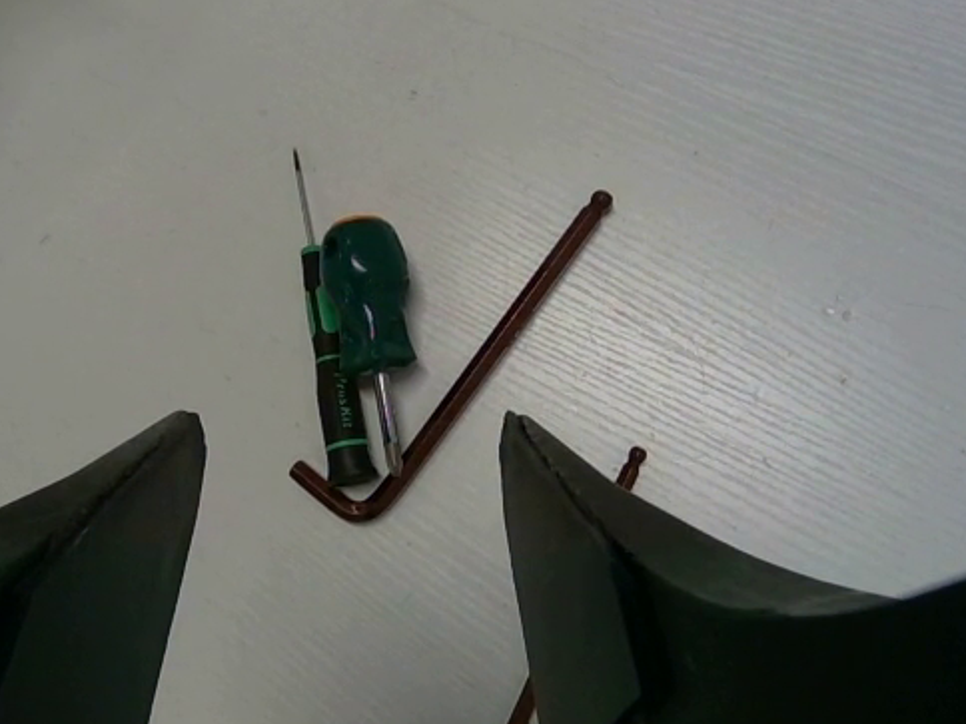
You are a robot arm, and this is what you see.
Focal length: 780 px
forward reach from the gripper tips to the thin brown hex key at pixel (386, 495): 6.1 cm
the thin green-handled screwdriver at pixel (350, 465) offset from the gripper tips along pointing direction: 6.7 cm
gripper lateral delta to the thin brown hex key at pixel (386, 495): 0.7 cm to the right
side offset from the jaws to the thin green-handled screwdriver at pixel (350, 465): 0.7 cm to the left
